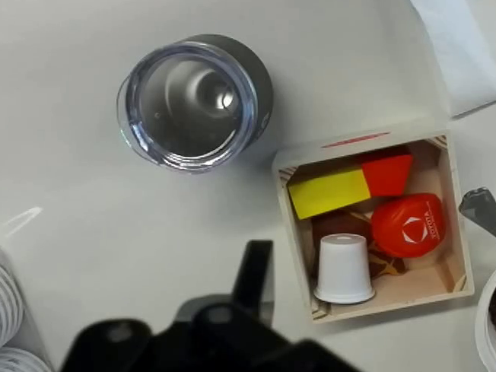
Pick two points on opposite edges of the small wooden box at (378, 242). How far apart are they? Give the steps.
True span ≈ 13.8 cm
Edge pixels: (358, 135), (391, 309)
Span in pixels = √((391 - 358)² + (309 - 135)²) = 177 px
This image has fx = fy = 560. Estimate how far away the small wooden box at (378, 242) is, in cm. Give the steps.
Depth = focal length · true span / span in pixels = 560 · 13.8 / 177 = 43.7 cm
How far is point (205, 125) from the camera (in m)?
0.41
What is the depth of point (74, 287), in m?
0.49
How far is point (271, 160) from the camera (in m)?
0.46
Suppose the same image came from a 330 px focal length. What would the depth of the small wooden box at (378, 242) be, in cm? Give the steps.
Depth = focal length · true span / span in pixels = 330 · 13.8 / 177 = 25.7 cm
